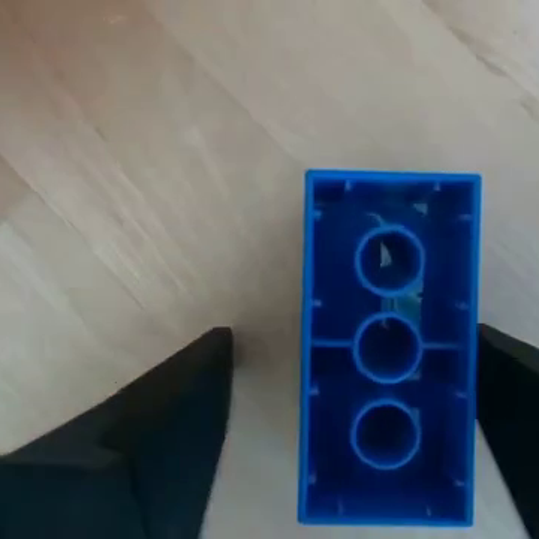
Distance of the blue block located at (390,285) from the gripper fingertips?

29 millimetres

